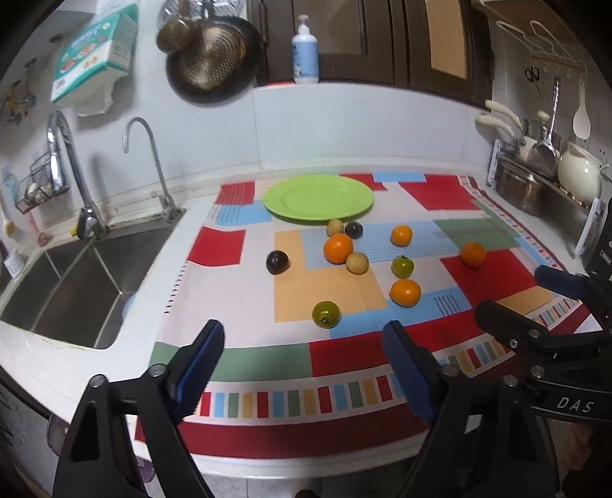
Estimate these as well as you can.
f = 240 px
In this image, the depth of the surface at 302,355 is roughly 8.2 in.
In this image, the depth of the surface at 490,212 is roughly 16.7 in.
In this image, the depth of the surface at 262,282 is roughly 11.4 in.
